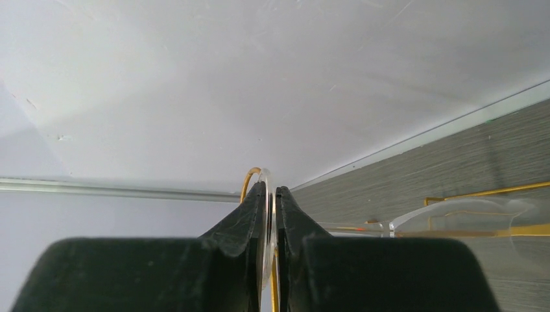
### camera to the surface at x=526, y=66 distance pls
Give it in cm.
30.9 centimeters.

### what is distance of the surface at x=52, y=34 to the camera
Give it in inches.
10.0 inches.

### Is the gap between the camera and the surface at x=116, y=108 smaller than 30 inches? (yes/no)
Yes.

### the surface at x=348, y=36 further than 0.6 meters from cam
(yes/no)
No.

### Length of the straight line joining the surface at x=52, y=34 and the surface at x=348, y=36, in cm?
27.5 centimeters.

